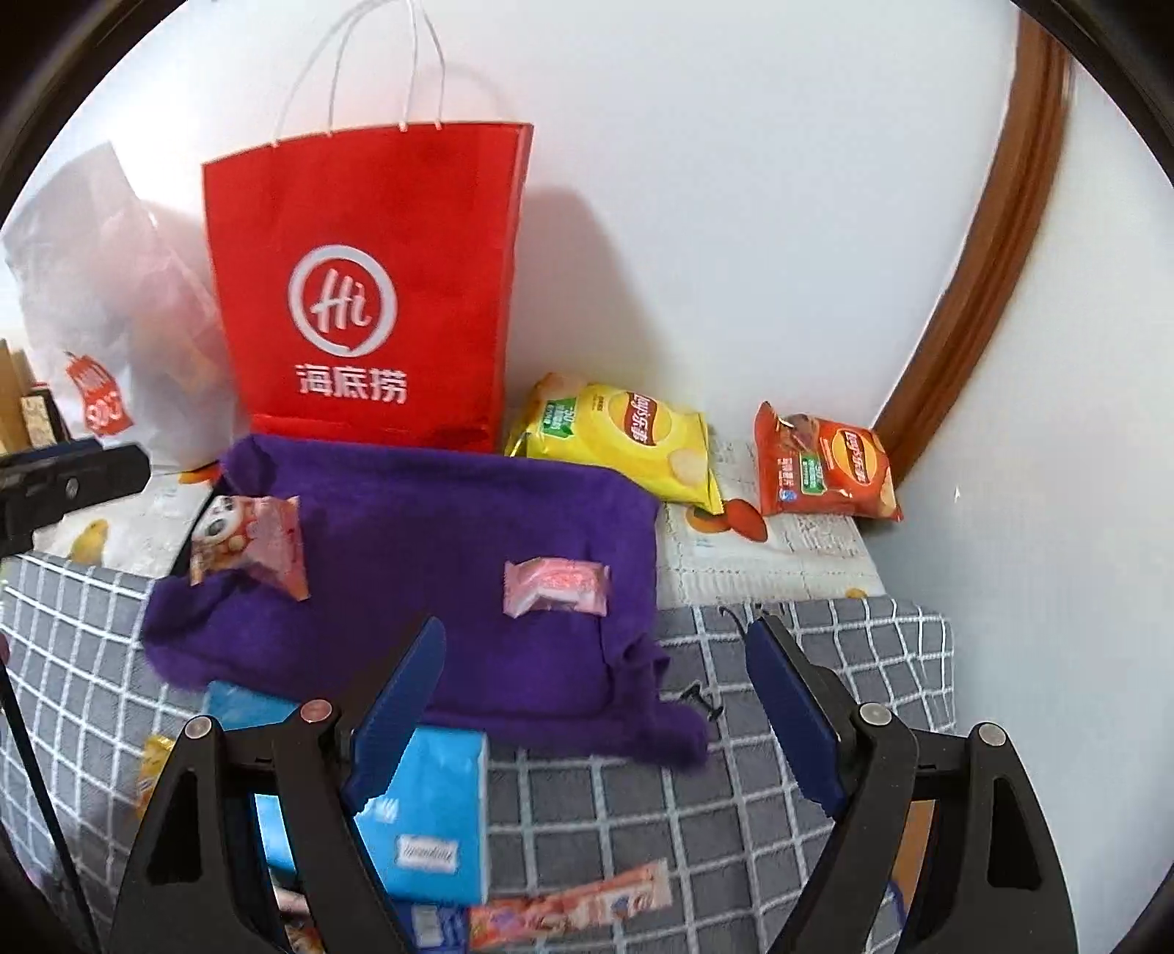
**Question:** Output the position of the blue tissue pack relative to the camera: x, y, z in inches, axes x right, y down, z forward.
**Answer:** -2.7, 5.3, 5.9

